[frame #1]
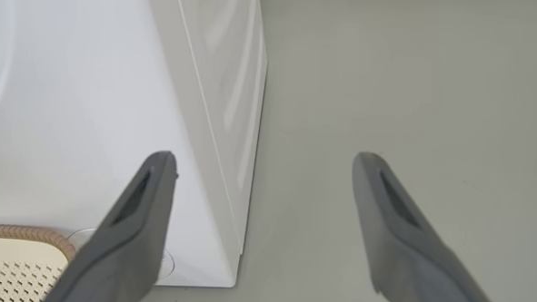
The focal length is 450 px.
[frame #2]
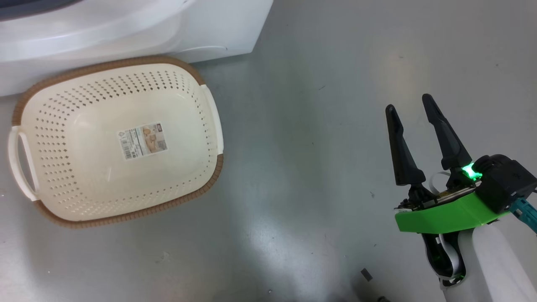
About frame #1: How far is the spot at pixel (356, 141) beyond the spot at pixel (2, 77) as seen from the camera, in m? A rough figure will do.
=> Just about 0.36 m.
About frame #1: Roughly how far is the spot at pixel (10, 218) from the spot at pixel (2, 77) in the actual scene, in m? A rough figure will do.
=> I get 0.18 m.
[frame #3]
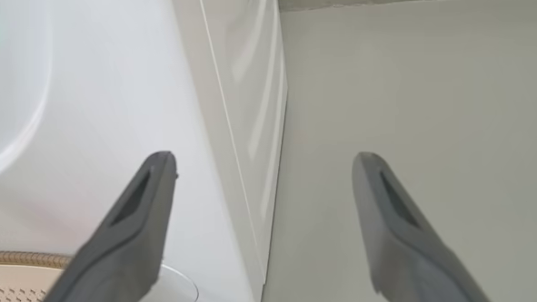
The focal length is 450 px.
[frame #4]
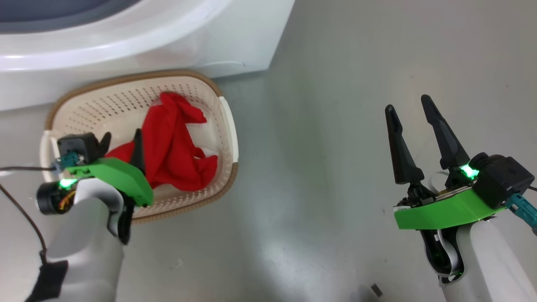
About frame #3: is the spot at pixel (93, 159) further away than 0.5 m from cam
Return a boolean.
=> false
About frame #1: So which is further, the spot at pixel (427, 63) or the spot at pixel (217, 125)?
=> The spot at pixel (427, 63) is further.
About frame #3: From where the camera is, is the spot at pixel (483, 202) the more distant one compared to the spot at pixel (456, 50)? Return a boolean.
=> false
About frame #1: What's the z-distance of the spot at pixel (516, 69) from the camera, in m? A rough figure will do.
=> Roughly 0.75 m.
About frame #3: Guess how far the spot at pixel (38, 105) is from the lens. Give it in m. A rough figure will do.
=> 0.31 m or so.
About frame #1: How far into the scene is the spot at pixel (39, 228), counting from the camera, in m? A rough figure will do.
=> Somewhere near 0.42 m.
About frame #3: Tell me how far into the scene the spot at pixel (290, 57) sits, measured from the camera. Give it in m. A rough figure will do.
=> It's about 0.92 m away.
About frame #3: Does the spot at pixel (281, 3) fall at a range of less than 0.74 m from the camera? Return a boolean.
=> false
